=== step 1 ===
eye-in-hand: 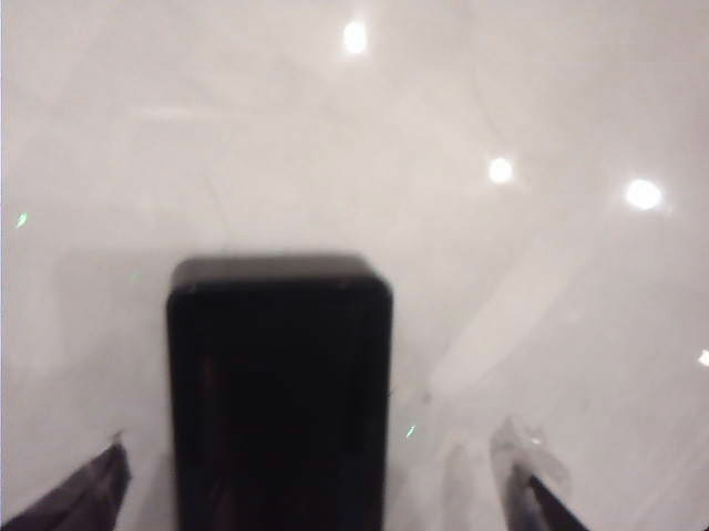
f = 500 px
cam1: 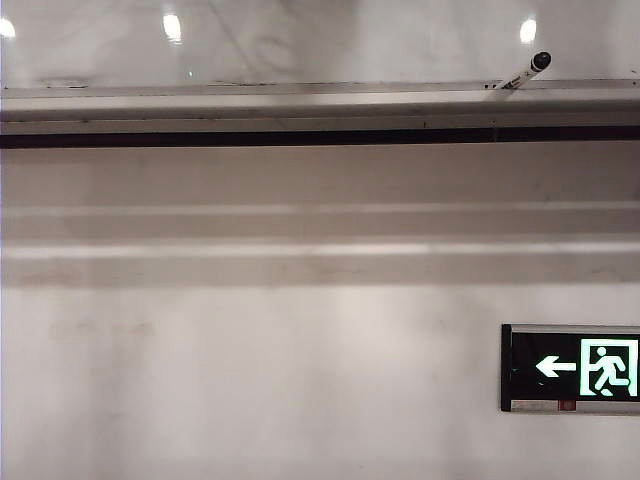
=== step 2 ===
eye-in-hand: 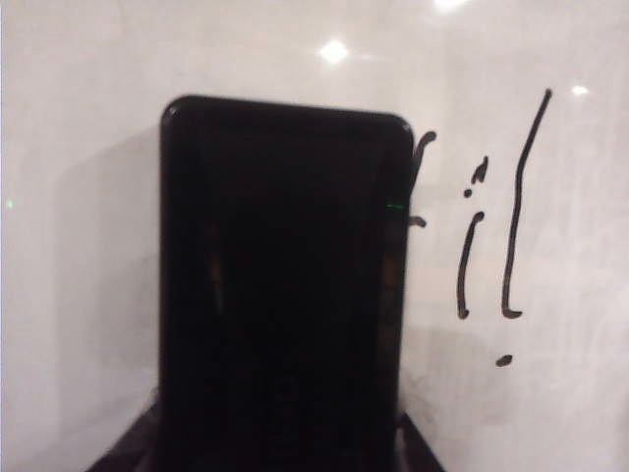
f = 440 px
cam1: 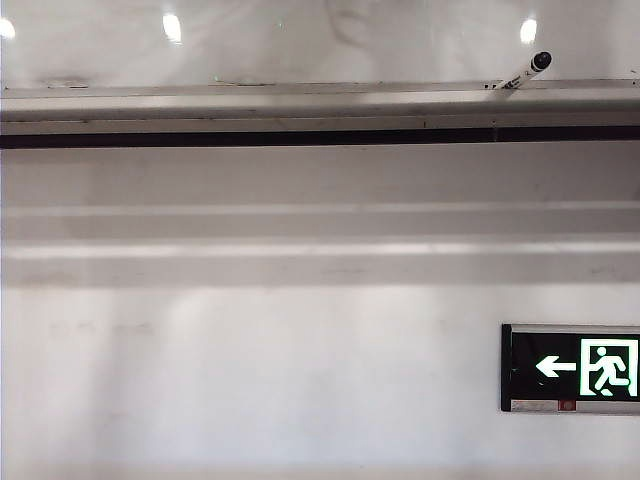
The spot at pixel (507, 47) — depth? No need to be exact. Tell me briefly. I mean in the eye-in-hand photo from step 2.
About 13 cm from the camera.
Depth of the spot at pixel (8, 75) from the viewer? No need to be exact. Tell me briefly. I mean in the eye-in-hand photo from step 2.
Maybe 9 cm.
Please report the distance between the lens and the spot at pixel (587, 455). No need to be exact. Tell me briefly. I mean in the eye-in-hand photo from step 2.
16 cm.
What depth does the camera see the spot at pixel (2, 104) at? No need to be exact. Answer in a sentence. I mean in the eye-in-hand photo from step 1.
That's 14 cm.
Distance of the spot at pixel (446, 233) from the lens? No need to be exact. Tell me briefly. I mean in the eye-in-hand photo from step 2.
Approximately 13 cm.
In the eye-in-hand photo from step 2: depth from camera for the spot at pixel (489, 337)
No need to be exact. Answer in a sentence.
The spot at pixel (489, 337) sits about 14 cm away.
